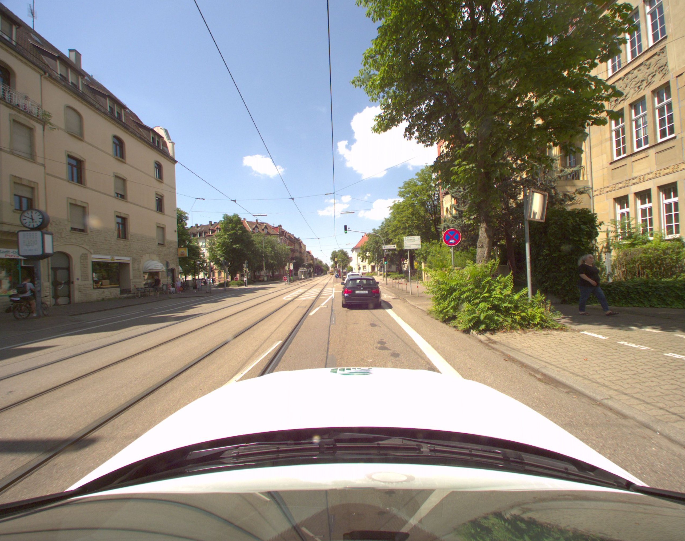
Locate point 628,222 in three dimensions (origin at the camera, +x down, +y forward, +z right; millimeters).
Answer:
(-2120, 11310, 12854)

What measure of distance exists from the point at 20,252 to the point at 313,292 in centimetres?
1742

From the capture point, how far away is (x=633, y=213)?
11503 mm

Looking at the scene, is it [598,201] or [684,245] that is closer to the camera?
[684,245]

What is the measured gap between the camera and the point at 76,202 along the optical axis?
747 inches

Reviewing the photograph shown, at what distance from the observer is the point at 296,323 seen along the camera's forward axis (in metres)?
8.01

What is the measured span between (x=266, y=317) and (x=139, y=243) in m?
22.6

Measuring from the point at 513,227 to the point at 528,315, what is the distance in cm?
585

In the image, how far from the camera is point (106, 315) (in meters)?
14.2

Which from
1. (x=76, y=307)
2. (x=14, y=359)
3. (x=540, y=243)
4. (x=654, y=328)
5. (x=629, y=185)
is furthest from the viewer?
(x=76, y=307)

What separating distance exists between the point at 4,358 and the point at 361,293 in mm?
9564

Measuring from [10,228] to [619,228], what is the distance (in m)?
31.0

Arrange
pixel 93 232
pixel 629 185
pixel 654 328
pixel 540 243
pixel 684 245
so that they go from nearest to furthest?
pixel 654 328
pixel 540 243
pixel 684 245
pixel 629 185
pixel 93 232

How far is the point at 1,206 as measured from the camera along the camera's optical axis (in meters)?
13.9

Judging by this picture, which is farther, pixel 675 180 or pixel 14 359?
pixel 675 180

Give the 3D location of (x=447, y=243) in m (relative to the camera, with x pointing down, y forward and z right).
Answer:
(-0.91, 8.76, 3.62)

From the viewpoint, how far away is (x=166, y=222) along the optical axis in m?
29.0

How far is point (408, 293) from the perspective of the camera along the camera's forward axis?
1662 cm

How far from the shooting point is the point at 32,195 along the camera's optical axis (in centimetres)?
1537

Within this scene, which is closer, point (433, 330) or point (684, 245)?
point (433, 330)

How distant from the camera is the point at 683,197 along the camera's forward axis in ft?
32.1

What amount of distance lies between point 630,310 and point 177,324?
45.7ft

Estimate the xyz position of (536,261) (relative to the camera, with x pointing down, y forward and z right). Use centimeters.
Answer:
(-33, 913, 700)
